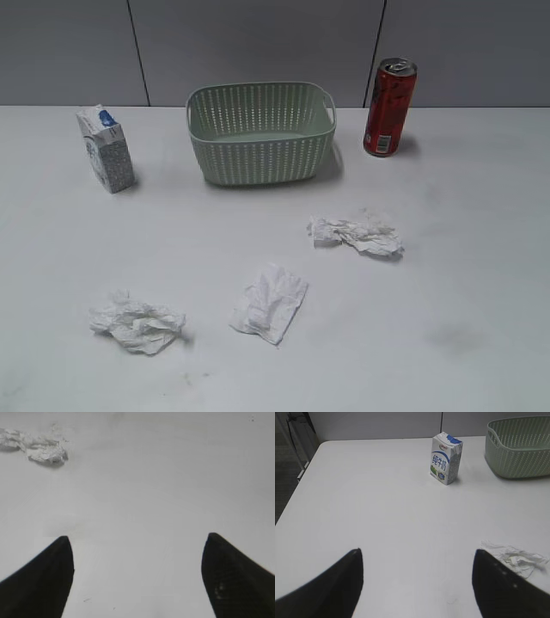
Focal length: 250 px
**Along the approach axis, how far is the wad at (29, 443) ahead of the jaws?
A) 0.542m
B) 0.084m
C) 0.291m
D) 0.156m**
C)

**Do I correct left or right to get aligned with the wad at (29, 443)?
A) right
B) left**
B)

